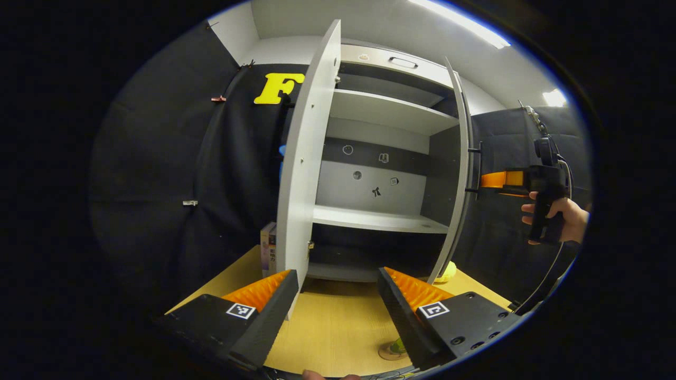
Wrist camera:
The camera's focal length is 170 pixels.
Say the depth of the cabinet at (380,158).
723 mm
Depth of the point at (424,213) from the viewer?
700 mm
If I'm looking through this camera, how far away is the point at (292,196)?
209 mm
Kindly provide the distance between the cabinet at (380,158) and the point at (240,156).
737 mm
